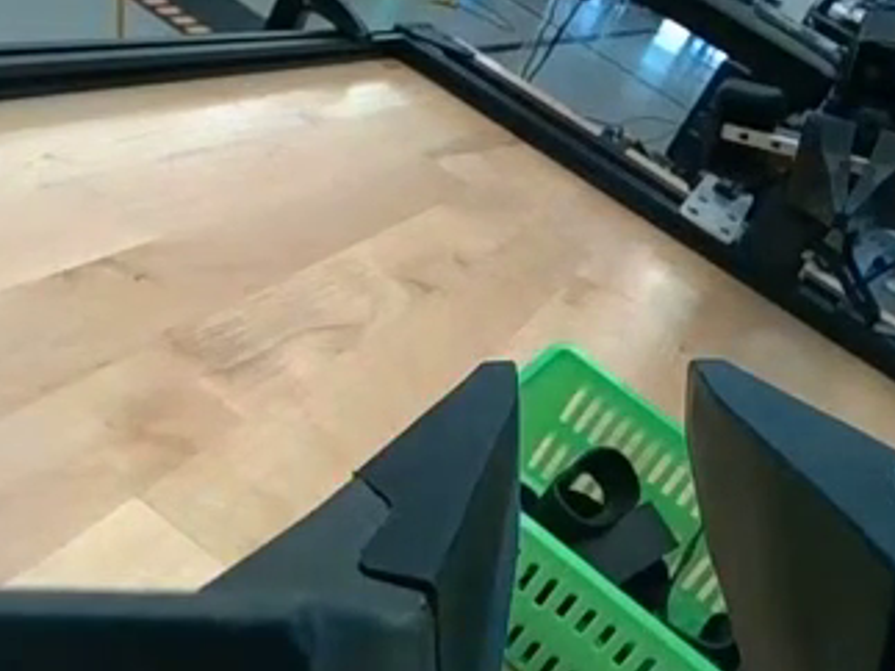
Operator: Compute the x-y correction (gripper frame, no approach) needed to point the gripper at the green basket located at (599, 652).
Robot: right 1.4 cm, then down 14.3 cm
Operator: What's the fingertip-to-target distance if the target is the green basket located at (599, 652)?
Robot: 18.1 cm
